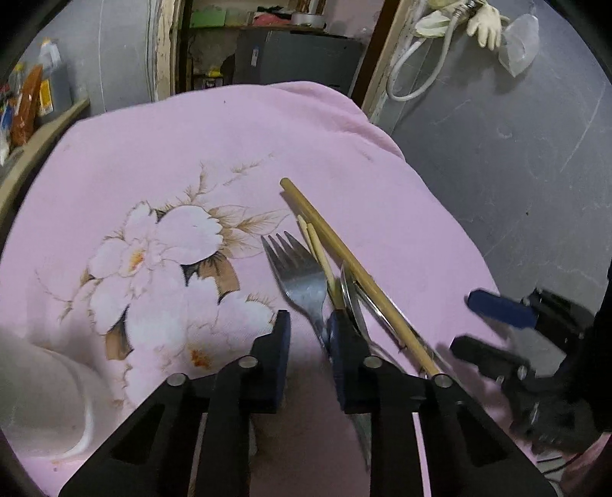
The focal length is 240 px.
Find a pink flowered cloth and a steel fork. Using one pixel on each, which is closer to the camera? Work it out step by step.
Pink flowered cloth: pixel (134, 268), depth ≈ 11.5 cm
Steel fork: pixel (300, 276), depth ≈ 13.8 cm
Depths: 11.5 < 13.8
Answer: pink flowered cloth
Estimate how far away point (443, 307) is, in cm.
14.8
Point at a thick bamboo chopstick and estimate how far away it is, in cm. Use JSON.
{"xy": [402, 328], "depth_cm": 12.1}
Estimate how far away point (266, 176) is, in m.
0.19
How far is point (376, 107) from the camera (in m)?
0.72
